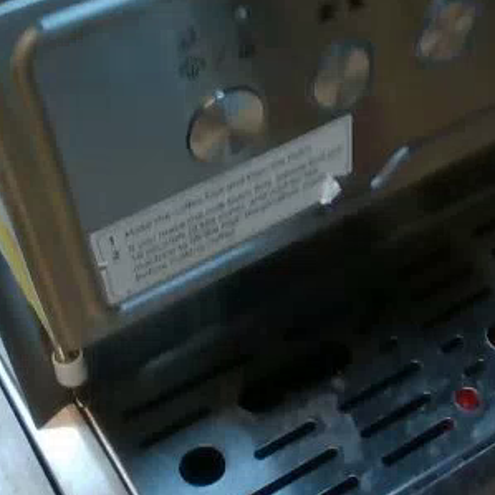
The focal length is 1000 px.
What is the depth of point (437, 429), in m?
0.414
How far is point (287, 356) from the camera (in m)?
0.437
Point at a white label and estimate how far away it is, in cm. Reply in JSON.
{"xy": [146, 249], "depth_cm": 22.8}
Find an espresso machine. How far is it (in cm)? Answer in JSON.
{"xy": [230, 118], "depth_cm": 21.5}
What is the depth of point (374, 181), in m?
0.258
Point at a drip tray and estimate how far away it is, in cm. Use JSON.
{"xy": [384, 373], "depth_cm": 43.0}
